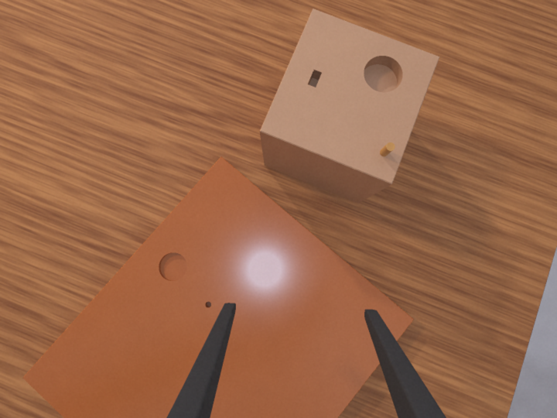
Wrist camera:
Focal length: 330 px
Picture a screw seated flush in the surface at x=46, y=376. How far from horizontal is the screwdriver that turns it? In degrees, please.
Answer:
90°
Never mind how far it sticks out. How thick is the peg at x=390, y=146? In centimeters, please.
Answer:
0.4 centimeters
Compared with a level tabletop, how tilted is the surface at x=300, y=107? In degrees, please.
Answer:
0°
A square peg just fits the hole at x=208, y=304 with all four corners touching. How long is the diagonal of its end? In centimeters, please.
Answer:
0.4 centimeters
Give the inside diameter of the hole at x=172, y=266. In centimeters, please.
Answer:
2.0 centimeters
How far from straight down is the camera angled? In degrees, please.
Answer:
7°
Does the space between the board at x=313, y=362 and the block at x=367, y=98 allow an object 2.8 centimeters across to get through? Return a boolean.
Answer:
false
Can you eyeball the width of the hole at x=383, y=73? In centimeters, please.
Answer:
2.1 centimeters
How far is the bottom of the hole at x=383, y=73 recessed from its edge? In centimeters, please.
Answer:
0.9 centimeters
